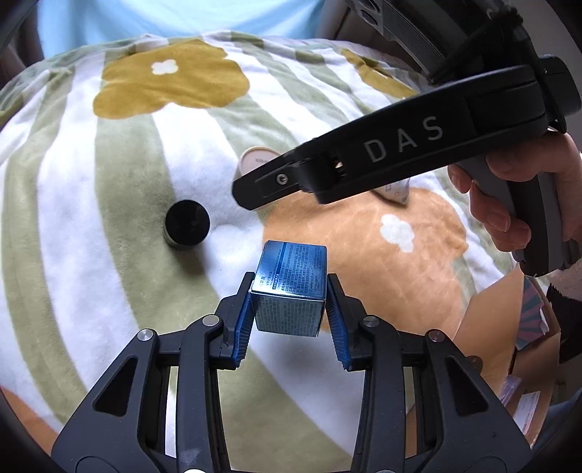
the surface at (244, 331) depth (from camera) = 3.2 inches
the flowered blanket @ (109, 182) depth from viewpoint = 5.2 inches
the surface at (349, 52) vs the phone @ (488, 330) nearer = not in view
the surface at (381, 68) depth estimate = 22.3 inches
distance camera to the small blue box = 3.9 inches
